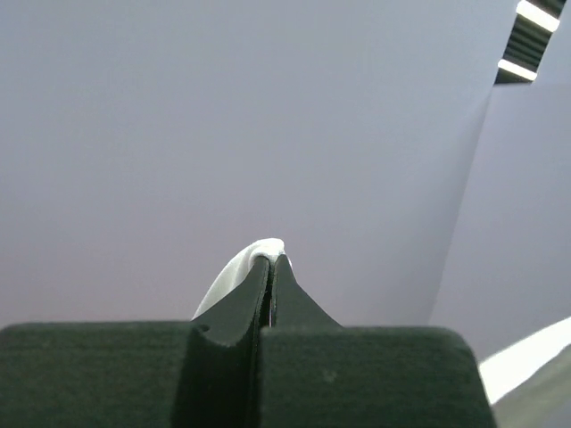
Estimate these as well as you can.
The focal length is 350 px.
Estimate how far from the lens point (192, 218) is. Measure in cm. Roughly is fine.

67

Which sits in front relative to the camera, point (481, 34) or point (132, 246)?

point (132, 246)

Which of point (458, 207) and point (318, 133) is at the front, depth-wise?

point (318, 133)

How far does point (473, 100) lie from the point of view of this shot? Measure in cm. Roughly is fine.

91

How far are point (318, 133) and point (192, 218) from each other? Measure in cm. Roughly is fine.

31

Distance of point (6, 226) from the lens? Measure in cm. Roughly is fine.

55

